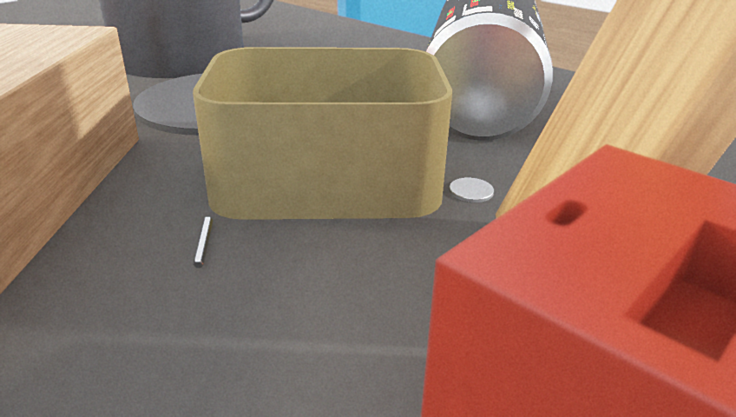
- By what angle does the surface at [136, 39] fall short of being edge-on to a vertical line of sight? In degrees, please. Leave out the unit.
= 1
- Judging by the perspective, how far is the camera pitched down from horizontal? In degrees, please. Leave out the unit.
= 31
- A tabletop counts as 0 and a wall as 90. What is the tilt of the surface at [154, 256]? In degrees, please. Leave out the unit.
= 0
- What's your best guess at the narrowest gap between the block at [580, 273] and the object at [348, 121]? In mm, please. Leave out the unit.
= 88
